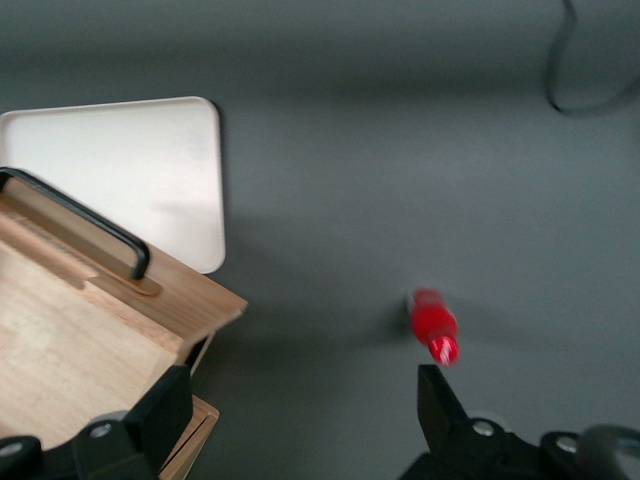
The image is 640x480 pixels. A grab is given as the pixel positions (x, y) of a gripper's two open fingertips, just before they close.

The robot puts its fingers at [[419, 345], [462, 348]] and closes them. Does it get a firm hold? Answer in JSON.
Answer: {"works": true}

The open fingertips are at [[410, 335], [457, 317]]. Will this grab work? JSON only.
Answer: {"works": false, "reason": "slips"}

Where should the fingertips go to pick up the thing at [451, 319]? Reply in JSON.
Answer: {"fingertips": [[417, 347], [462, 326]]}

